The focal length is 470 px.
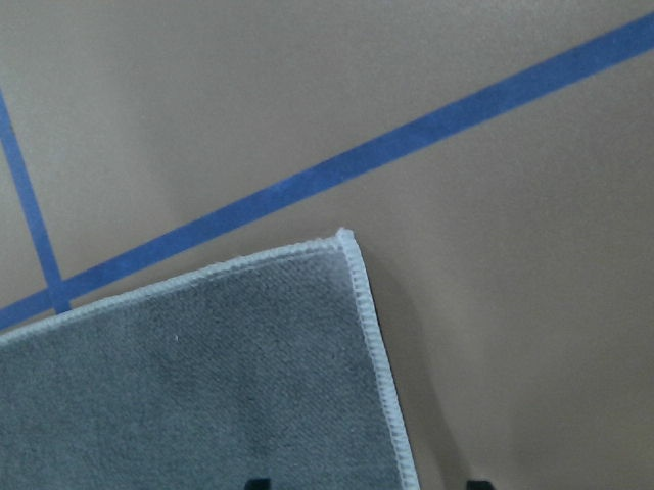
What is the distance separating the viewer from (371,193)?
16.8 cm

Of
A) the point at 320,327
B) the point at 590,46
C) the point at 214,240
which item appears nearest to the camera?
the point at 590,46

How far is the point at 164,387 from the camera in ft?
0.65

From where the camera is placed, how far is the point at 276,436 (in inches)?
7.12

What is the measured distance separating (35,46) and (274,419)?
201mm

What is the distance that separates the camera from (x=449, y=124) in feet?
0.52

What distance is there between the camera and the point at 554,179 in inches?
5.79

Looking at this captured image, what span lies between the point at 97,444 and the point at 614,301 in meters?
0.22

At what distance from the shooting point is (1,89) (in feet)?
0.75

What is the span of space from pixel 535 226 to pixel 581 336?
0.122ft

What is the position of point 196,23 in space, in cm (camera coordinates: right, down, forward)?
(-5.2, -8.8, 18.9)

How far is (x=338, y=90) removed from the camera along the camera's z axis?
170 mm

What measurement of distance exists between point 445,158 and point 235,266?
87 mm

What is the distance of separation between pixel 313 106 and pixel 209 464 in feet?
0.49

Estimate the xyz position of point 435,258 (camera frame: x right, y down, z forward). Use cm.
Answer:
(3.7, 0.5, 16.1)

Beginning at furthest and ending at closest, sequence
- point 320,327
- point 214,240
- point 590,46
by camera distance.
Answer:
point 214,240, point 320,327, point 590,46

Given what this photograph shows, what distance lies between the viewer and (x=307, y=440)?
17.6 centimetres

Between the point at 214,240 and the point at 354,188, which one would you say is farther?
the point at 214,240

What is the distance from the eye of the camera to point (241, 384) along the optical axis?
185 mm

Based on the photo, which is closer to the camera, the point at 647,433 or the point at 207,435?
the point at 647,433

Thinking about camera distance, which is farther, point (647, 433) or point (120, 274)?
point (120, 274)

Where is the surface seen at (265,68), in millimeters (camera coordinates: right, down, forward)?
(-24, -66, 179)

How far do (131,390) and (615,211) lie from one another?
19.7 centimetres
